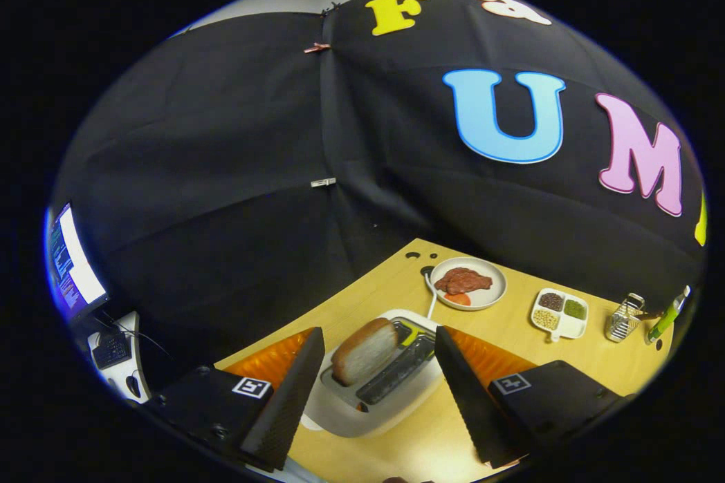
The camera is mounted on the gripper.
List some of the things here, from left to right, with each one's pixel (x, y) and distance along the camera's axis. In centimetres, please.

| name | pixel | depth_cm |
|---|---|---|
| bread loaf | [367, 349] | 20.3 |
| brown meat steak | [468, 282] | 55.1 |
| blue letter U | [475, 110] | 48.3 |
| white round plate | [481, 298] | 51.8 |

